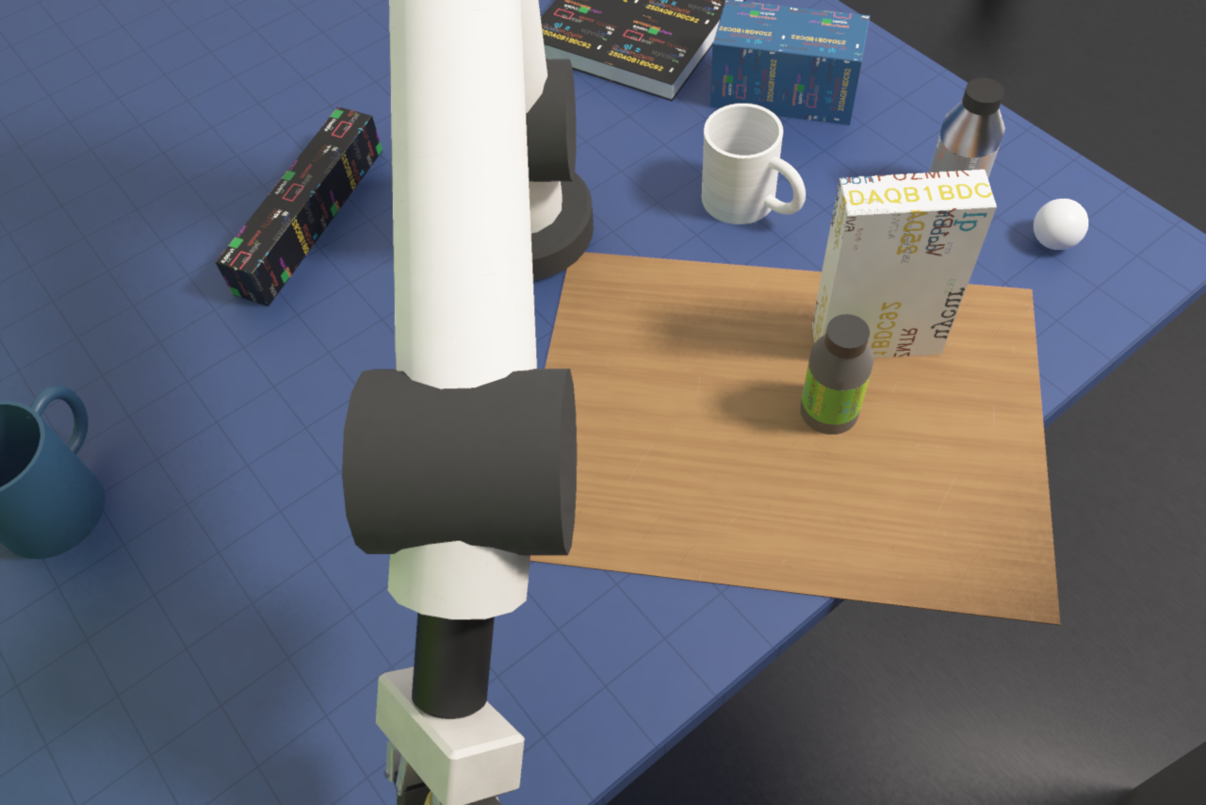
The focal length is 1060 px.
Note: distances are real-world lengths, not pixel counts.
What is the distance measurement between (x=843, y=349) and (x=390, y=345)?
379 mm

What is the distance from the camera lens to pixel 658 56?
1042 mm

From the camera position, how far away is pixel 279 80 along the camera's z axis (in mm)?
1083

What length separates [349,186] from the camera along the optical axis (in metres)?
0.981

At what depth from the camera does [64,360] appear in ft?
2.948

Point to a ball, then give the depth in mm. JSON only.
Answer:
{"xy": [1060, 224], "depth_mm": 878}

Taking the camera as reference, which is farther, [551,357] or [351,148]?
[351,148]

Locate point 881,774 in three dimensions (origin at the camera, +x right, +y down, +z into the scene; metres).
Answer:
(0.416, 0.555, 1.579)

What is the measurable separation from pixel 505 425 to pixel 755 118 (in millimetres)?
532

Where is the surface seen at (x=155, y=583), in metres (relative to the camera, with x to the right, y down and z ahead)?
(-0.330, 0.133, 0.780)

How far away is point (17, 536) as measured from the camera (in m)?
0.765

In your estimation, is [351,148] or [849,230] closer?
[849,230]

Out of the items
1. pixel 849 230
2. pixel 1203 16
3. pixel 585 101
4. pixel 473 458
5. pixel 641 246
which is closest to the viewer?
pixel 473 458

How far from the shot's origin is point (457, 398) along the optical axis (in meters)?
0.500

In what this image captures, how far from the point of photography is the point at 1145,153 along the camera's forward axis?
2.243 m

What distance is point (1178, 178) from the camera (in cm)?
219.9

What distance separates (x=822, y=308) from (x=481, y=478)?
16.59 inches

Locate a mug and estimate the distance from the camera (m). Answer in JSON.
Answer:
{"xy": [745, 176], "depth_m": 0.895}

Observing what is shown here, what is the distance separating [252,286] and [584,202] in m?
0.292
